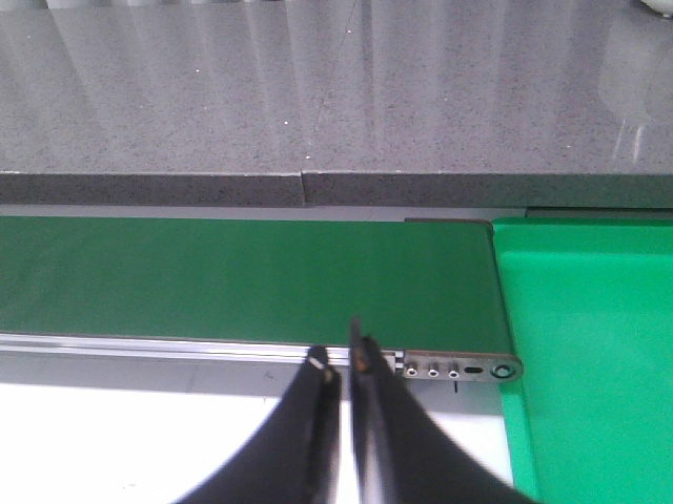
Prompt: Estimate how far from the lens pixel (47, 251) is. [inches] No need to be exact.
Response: 19 in

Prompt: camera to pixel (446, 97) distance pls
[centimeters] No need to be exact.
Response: 63 cm

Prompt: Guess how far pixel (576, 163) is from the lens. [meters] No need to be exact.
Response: 0.49 m

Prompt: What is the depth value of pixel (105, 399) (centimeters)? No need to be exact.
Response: 44 cm

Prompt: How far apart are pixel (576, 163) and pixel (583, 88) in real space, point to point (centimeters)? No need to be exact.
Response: 18 cm

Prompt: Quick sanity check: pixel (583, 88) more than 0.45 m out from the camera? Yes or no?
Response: yes

